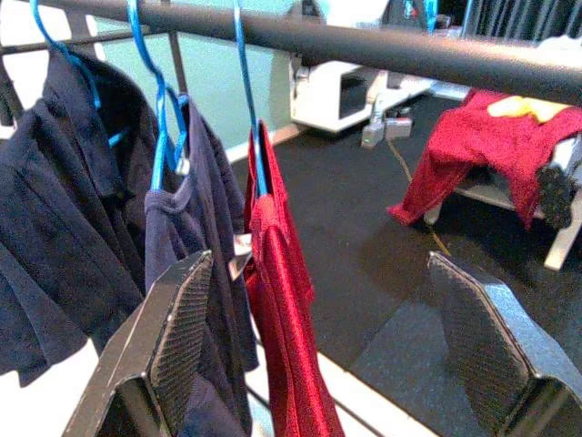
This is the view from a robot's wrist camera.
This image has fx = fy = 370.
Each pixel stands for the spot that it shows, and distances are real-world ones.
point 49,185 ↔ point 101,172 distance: 0.063 m.
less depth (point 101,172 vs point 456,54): Point 456,54.
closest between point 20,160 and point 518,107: Point 20,160.
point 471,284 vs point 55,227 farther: Point 55,227.
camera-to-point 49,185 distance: 0.314 m.
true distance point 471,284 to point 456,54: 0.113 m.
